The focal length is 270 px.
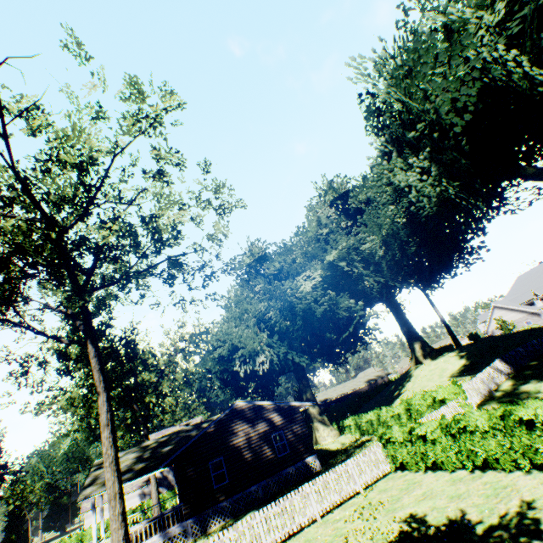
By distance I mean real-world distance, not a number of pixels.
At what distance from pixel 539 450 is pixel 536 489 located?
112cm

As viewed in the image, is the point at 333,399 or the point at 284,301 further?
the point at 333,399

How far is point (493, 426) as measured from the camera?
932cm

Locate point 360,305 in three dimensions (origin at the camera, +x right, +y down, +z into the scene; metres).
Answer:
(9.35, 3.54, 28.64)

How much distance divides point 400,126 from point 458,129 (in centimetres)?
1050

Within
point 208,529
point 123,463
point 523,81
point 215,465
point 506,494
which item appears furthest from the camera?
point 215,465

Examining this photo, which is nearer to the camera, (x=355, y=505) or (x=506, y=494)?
(x=506, y=494)

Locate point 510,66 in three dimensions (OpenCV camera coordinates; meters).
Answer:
(8.73, -7.49, 9.92)

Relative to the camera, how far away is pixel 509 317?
169 ft

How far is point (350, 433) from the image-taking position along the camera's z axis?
2950 cm

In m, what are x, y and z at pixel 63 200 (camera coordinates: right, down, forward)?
(-8.82, -3.00, 11.50)

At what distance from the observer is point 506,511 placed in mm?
7297

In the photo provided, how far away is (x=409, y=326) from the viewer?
38.3m

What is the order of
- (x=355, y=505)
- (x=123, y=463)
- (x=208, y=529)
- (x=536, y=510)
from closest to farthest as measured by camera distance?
(x=536, y=510), (x=355, y=505), (x=208, y=529), (x=123, y=463)

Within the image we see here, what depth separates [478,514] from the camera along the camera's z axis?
767cm

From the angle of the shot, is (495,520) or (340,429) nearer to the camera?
(495,520)

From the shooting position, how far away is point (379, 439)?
575 inches

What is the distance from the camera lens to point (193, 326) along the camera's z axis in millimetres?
44000

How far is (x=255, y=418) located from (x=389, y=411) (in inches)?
451

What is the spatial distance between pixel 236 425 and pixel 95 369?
1232 centimetres

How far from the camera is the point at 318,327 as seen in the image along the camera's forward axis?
127ft

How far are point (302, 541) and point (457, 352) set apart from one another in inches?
1231

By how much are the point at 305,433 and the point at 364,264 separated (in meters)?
23.7
